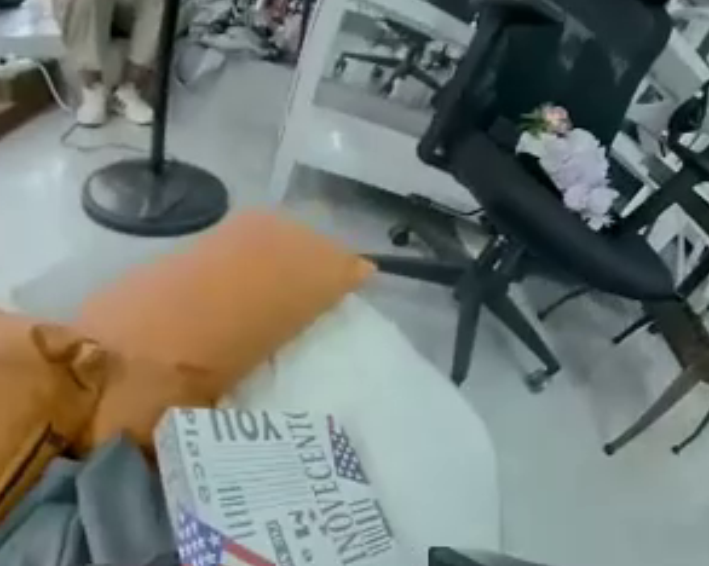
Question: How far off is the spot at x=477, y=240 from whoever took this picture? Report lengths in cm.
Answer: It's roughly 148.0 cm from the lens.

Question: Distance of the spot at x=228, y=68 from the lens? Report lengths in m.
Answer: Its depth is about 1.457 m.

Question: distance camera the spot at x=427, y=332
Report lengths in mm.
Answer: It's about 998 mm away.

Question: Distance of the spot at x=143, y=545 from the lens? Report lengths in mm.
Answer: That's 182 mm.

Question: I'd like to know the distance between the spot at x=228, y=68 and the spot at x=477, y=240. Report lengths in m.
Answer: Around 1.242 m.

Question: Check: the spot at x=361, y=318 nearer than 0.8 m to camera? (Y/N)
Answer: Y

